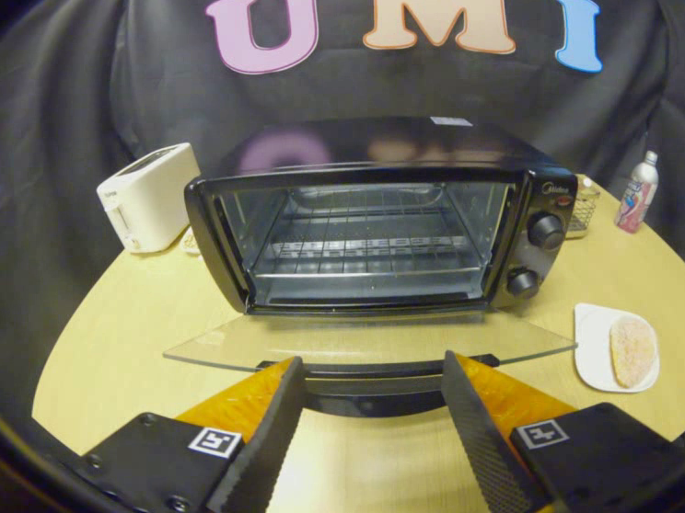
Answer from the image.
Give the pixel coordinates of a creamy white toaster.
<150, 197>
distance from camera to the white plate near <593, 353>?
237mm
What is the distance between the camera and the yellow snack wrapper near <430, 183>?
I don't see the yellow snack wrapper anywhere in the frame.
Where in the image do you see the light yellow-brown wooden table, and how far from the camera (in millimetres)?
<147, 345>, 317mm
